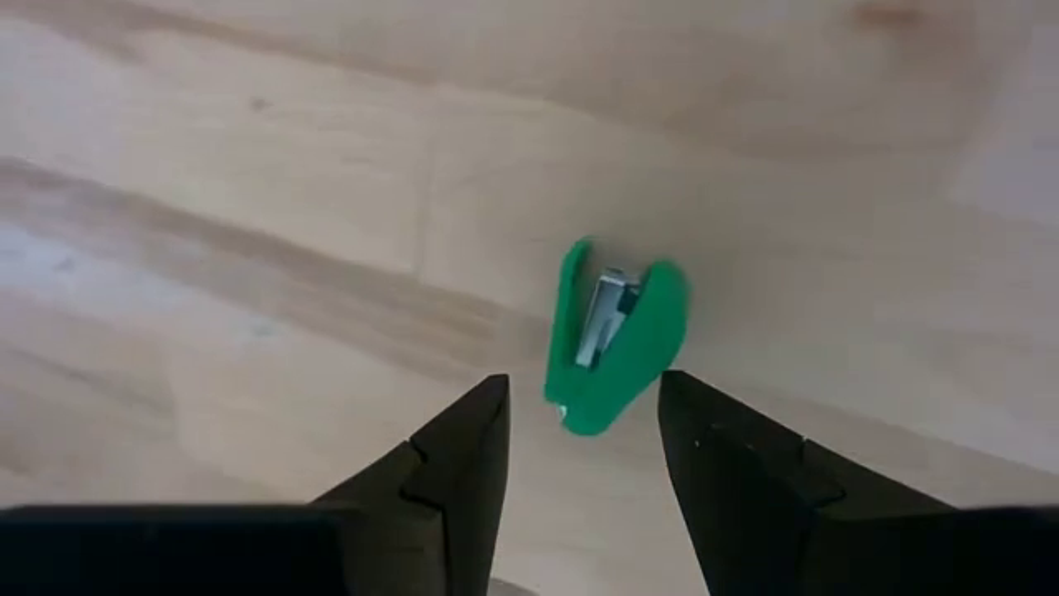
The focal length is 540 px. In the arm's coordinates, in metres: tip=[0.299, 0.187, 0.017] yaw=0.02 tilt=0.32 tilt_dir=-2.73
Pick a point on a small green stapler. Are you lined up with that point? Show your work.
Small green stapler: pixel (613, 338)
Spot straight below the gripper: (590, 373)
Gap right in the image ≈ 0.003 m
Gap up in the image ≈ 0.007 m
Image right, in the arm's axes = (cos(yaw), sin(yaw)) = (cos(0.02), sin(0.02)) = (1.000, 0.020)
Image up, in the arm's axes = (-sin(yaw), cos(yaw)) = (-0.020, 1.000)
Move = gap right × image right + gap up × image up = 0.003 × (1.000, 0.020) + 0.007 × (-0.020, 1.000) = (0.003, 0.007) m
New position = tip + move = (0.299, 0.187) + (0.003, 0.007) = (0.302, 0.194) m
Distance to move = √(0.003² + 0.007²) = 0.008 m
Lined up (within 0.02 m)? 0.008 < 0.02, so yes
